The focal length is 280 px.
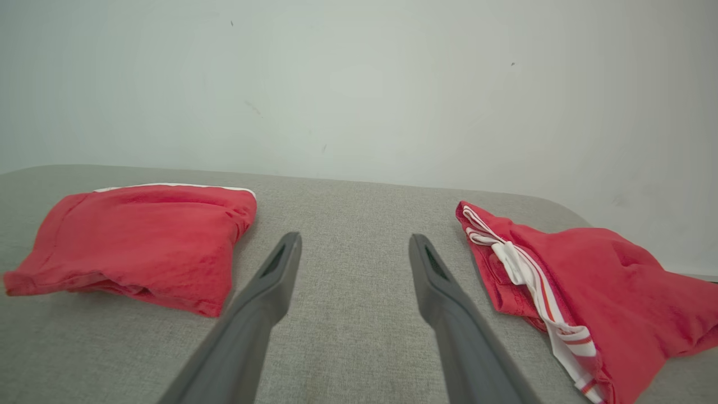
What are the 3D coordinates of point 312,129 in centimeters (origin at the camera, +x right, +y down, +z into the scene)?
(-10.0, -15.8, 61.4)

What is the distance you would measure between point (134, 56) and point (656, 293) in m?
0.908

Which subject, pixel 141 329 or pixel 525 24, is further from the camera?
pixel 525 24

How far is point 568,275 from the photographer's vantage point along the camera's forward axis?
223 millimetres

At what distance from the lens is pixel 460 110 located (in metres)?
0.564

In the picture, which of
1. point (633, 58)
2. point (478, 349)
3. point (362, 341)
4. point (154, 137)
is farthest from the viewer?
point (154, 137)

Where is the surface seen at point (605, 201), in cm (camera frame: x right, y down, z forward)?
(56.6, -0.1, 61.7)

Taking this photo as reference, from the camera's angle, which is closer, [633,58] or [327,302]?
[327,302]

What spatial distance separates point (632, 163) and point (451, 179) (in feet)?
1.248

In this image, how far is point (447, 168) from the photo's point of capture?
0.622 m

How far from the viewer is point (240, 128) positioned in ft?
2.061

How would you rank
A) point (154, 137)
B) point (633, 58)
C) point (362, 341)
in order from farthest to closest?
point (154, 137)
point (633, 58)
point (362, 341)

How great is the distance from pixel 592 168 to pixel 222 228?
2.371ft

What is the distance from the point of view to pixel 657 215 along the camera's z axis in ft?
2.032

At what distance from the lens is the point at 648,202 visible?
0.607m

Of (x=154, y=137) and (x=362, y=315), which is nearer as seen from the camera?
(x=362, y=315)

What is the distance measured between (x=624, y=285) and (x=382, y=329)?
0.209 m

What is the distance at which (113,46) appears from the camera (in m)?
0.577

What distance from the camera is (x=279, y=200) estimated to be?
1.189 feet

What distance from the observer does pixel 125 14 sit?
1.793 feet

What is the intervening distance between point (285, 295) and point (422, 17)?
1.873 feet

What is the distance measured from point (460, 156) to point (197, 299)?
55.7 cm

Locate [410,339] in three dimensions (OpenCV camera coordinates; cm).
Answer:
(3.8, 10.1, 20.2)
